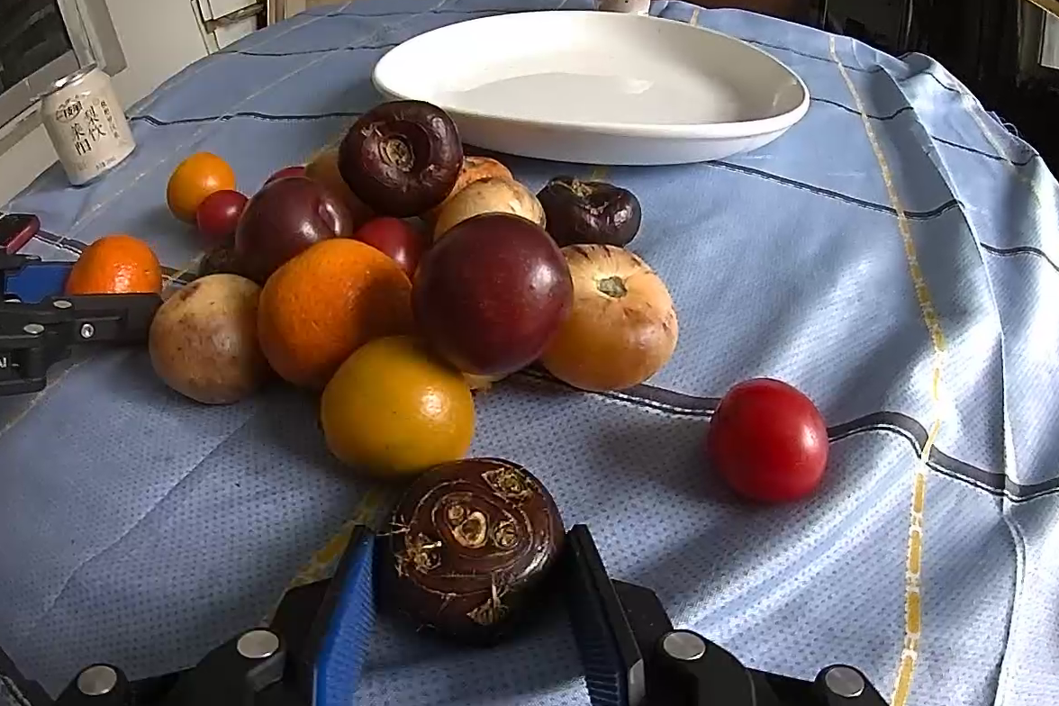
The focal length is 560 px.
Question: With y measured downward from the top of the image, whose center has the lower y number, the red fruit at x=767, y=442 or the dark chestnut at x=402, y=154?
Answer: the dark chestnut

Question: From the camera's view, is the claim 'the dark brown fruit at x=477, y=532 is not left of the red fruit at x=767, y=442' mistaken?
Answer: yes

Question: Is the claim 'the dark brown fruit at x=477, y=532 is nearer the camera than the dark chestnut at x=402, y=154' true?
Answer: yes

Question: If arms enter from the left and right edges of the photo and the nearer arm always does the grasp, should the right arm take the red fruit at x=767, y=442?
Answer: yes

